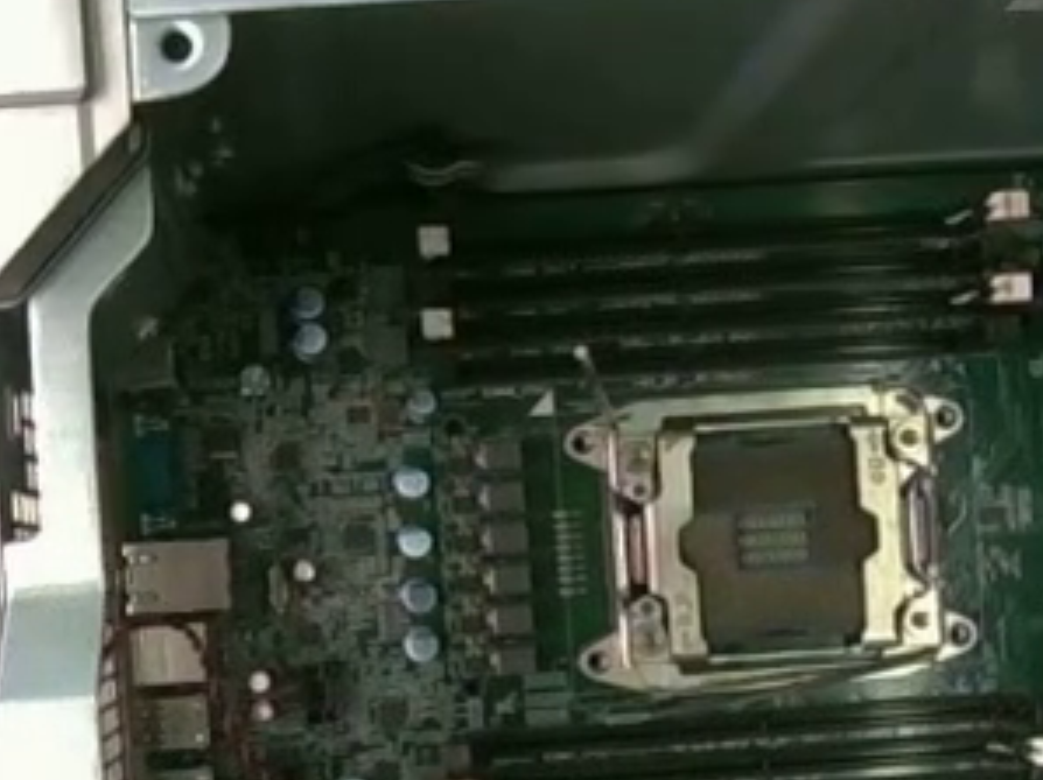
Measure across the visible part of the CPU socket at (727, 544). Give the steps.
Actual size ~ 8.3 cm
Endpoints: (615, 553), (936, 529)
Size in pixels = sqrt((936 - 615)**2 + (553 - 529)**2) = 322 px
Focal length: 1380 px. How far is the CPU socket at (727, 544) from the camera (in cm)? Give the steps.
Distance from the camera = focal length * actual size / size in pixels = 1380 * 8.3 / 322 = 35.6 cm
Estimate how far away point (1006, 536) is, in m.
0.36
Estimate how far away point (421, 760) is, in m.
0.36
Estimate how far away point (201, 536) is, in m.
0.35
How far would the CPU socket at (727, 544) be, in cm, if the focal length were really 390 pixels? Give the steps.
Distance from the camera = focal length * actual size / size in pixels = 390 * 8.3 / 322 = 10.1 cm
